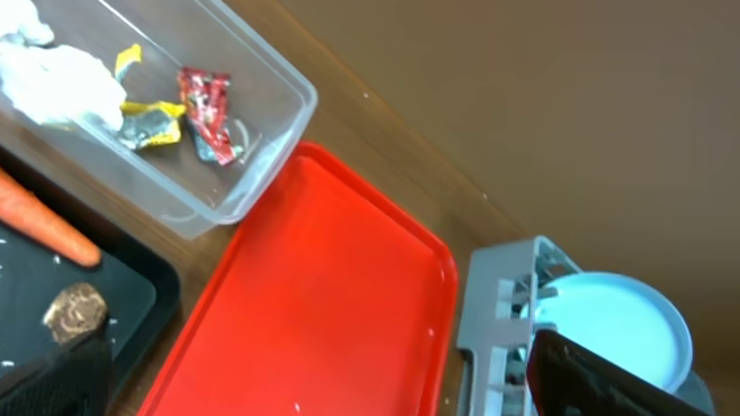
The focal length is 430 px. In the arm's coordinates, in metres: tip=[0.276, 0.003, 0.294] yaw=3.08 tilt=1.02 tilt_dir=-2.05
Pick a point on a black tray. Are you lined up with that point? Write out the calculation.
Black tray: pixel (134, 277)
Spot straight below the gripper: (101, 383)
Offset right in the image ≈ 0.009 m
Offset up in the image ≈ 0.084 m
Image right, in the arm's axes = (cos(yaw), sin(yaw)) = (cos(3.08), sin(3.08)) = (-0.998, 0.062)
Image up, in the arm's axes = (-sin(yaw), cos(yaw)) = (-0.062, -0.998)
Move = offset right · image right + offset up · image up = 0.009 · (-0.998, 0.062) + 0.084 · (-0.062, -0.998) = (-0.014, -0.083) m
New position = tip + move = (0.276, 0.003) + (-0.014, -0.083) = (0.262, -0.080) m
Distance to move = √((-0.014)² + (-0.083)²) = 0.084 m
Lined up (within 0.02 m)? 0.084 ≥ 0.02, so no
